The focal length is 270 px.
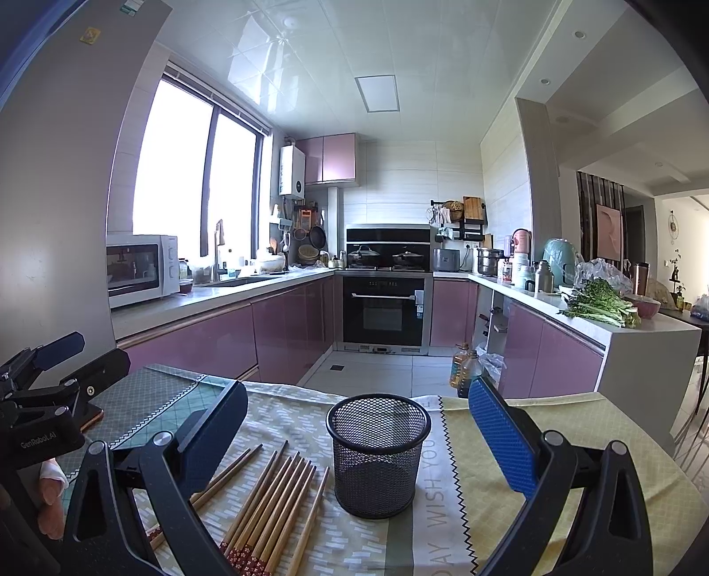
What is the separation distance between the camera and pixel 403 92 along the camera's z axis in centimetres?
165.3

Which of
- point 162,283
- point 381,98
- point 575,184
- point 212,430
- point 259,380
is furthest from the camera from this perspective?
point 575,184

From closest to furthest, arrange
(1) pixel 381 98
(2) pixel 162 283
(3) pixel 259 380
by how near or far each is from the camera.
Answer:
(2) pixel 162 283, (3) pixel 259 380, (1) pixel 381 98

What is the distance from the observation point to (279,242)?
8.096ft

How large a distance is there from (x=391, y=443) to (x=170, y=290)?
1042 millimetres

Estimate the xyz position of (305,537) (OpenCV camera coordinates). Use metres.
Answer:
(-0.045, 0.201, 0.170)

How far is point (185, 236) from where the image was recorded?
1.501 meters

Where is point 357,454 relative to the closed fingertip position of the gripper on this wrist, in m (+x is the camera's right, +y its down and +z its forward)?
(0.000, 0.075, 0.055)

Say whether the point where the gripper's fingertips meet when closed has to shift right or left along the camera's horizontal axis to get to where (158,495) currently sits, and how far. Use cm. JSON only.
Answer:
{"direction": "left", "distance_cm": 4.8}

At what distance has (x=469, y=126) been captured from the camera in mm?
2094

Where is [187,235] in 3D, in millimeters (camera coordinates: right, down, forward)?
(-1129, -475, 1528)

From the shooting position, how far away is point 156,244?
80.0 centimetres

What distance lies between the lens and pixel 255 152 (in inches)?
86.69

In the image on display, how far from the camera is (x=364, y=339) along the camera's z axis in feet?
8.533

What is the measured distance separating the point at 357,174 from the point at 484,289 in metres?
1.735

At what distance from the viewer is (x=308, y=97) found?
5.713 feet

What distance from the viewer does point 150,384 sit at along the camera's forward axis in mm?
403

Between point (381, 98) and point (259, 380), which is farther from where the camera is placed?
point (381, 98)

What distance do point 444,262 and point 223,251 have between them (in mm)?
1889

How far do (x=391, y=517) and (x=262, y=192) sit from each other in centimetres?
264.0

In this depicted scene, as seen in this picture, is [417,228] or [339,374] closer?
[339,374]

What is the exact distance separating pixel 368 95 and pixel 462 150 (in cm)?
135.4

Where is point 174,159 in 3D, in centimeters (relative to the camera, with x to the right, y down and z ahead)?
(-115.9, -94.0, 126.3)

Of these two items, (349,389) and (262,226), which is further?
(262,226)

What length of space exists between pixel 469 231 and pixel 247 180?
2.313 meters

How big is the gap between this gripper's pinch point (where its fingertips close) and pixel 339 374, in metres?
2.090

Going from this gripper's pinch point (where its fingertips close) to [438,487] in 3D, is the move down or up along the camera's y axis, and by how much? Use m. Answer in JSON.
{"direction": "down", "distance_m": 0.153}
